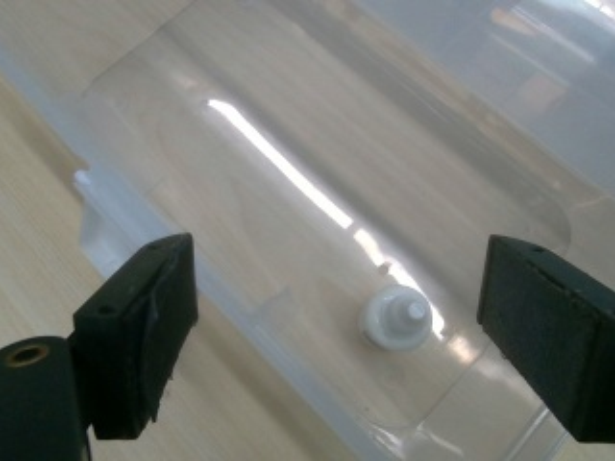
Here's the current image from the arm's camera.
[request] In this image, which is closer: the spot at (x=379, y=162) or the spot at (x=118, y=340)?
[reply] spot at (x=118, y=340)
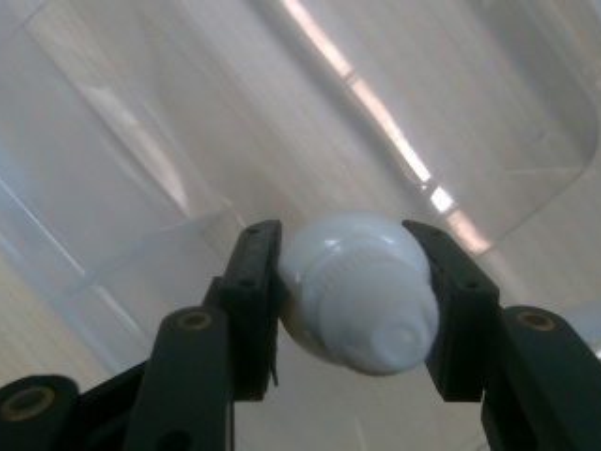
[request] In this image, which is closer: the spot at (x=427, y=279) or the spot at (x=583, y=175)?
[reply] spot at (x=427, y=279)
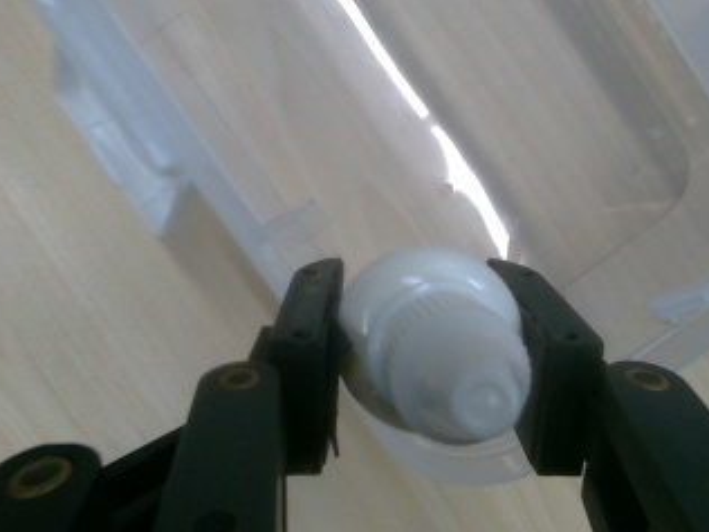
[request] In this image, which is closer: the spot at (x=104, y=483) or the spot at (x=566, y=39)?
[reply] spot at (x=104, y=483)
